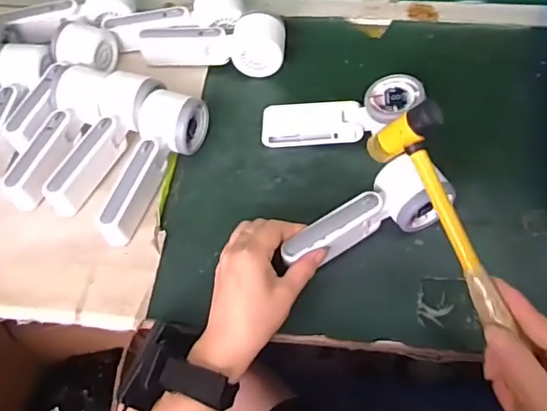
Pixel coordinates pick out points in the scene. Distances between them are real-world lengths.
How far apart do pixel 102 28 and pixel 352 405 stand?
613 millimetres

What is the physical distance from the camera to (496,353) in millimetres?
393

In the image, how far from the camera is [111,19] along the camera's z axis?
2.066 ft

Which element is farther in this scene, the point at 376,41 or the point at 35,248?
the point at 376,41

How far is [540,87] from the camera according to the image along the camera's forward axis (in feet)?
1.96

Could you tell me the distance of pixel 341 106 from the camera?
56.5 centimetres

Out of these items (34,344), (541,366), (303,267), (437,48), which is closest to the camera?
(541,366)

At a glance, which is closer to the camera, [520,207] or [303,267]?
[303,267]

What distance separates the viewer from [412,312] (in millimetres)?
472

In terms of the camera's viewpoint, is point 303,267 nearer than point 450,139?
Yes

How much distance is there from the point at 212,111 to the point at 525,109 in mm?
343

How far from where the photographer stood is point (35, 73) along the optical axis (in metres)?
0.59

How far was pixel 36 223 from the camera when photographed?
541 millimetres

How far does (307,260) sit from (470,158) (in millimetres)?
230

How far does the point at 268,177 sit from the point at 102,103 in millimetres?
192

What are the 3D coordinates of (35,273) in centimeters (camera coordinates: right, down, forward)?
(-22.6, 6.5, 51.2)

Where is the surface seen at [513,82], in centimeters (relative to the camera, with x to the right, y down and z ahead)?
(27.2, -13.9, 60.8)

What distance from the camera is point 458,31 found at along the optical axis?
652 millimetres

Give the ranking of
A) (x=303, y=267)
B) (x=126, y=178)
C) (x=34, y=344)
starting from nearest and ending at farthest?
(x=303, y=267) → (x=126, y=178) → (x=34, y=344)

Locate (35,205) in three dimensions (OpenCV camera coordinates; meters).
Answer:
(-0.233, 0.000, 0.528)

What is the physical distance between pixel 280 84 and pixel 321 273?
0.796 feet

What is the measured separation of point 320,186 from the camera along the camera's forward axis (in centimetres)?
53.9

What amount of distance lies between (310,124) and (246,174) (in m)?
0.09
